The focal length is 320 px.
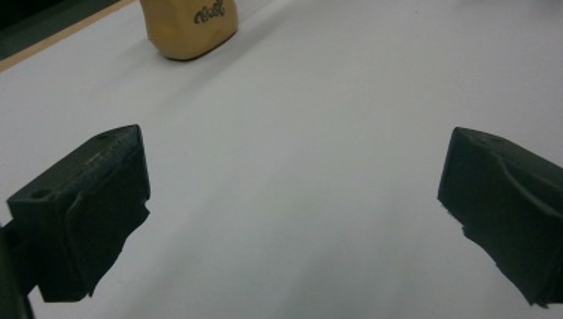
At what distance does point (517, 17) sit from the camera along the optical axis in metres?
0.257

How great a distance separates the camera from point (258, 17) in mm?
327

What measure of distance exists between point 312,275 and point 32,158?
0.697 feet

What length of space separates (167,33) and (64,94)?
10.9cm

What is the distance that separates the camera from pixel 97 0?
1535 mm

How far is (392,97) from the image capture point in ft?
0.692

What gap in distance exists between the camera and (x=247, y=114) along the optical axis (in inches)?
8.67

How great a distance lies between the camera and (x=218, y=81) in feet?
0.834

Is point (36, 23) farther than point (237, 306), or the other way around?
point (36, 23)

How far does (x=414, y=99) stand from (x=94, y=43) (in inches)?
13.21

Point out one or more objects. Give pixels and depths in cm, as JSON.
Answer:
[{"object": "tan cup", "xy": [186, 14], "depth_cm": 25.5}]

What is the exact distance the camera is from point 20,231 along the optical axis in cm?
6.3

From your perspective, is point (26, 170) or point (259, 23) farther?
point (259, 23)

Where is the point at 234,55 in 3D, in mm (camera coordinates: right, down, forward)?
(-41, -90, 279)

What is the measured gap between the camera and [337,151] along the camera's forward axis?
0.186 meters

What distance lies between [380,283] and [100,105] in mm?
245

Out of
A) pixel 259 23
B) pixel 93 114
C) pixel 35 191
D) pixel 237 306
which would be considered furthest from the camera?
pixel 259 23

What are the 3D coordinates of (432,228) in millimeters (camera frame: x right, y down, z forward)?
(67, 31, 146)
